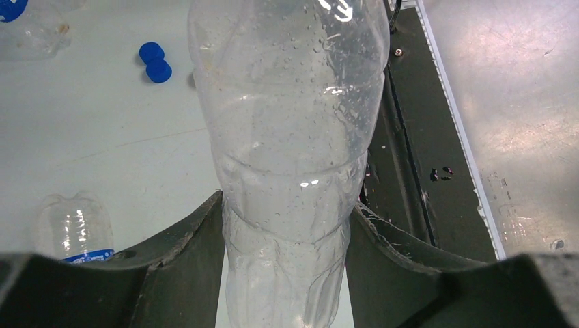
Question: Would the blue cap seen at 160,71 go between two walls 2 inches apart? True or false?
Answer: true

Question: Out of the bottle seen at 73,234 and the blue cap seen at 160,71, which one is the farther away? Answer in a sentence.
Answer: I think the blue cap.

